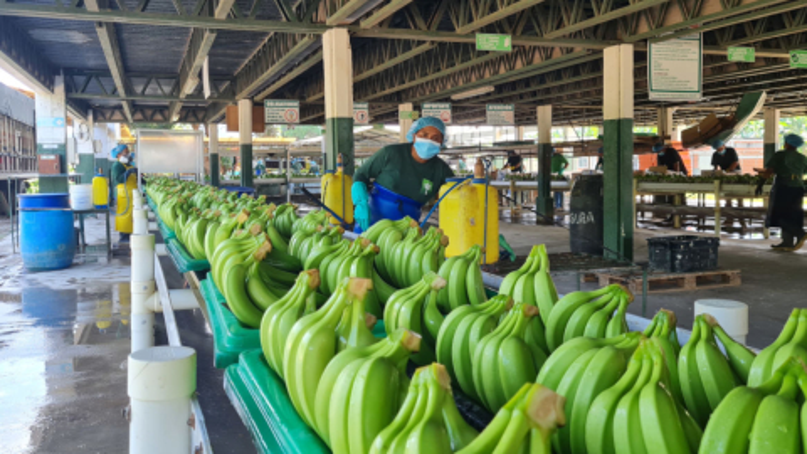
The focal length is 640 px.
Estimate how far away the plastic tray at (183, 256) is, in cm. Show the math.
Endpoints: (166, 241), (207, 270)
Actual span ≈ 27.5 cm
Span in the image = √((207 − 166)² + (270 − 241)²) = 50 px
Distance from the camera = focal length × actual span ÷ span in the image = 640 × 27.5 ÷ 50 = 352.0 cm
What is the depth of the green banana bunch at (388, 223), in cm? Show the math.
Endpoints: (359, 236), (414, 219)
Actual span ≈ 24.3 cm
Span in the image = √((414 − 359)² + (236 − 219)²) = 58 px
Distance from the camera = focal length × actual span ÷ span in the image = 640 × 24.3 ÷ 58 = 268.1 cm
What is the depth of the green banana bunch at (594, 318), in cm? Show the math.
Endpoints: (545, 322), (633, 300)
Actual span ≈ 19.9 cm
Span in the image = √((633 − 545)² + (322 − 300)²) = 91 px
Distance from the camera = focal length × actual span ÷ span in the image = 640 × 19.9 ÷ 91 = 140.0 cm
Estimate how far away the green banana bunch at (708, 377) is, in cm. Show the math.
Endpoints: (701, 315), (703, 427)
Actual span ≈ 19.0 cm
Span in the image = √((703 − 701)² + (427 − 315)²) = 112 px
Distance from the camera = focal length × actual span ÷ span in the image = 640 × 19.0 ÷ 112 = 108.6 cm
